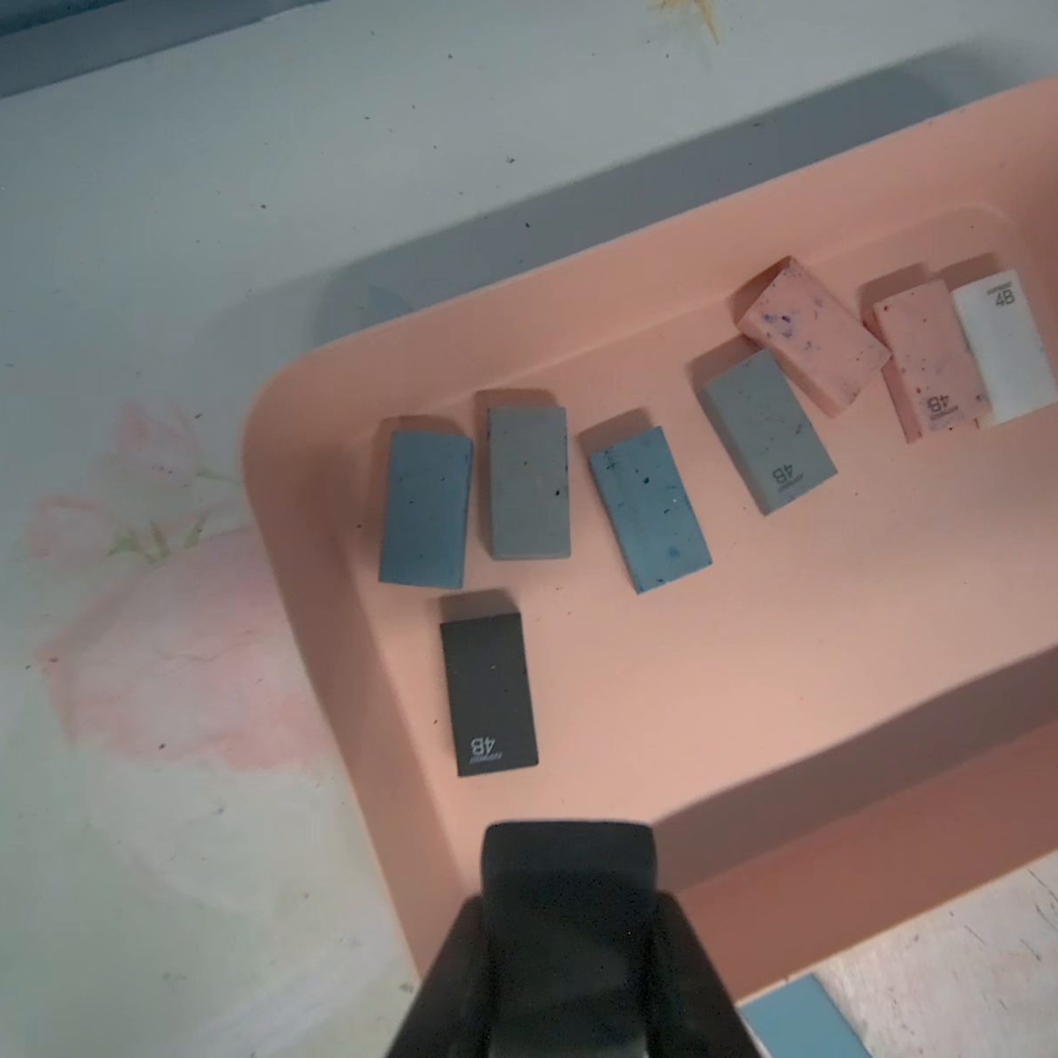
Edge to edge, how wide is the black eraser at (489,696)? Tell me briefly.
Something like 2.5 cm.
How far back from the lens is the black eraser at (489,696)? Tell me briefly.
About 18.0 cm from the camera.
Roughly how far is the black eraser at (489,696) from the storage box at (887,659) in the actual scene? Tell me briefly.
Close to 13.1 cm.
